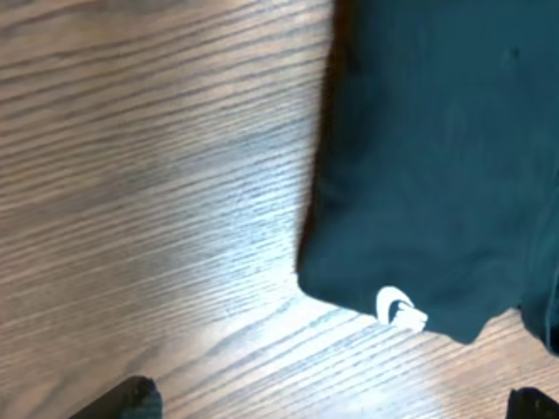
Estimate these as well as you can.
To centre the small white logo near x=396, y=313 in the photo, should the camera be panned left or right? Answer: right
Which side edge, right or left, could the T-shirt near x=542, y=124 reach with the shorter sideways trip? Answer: right
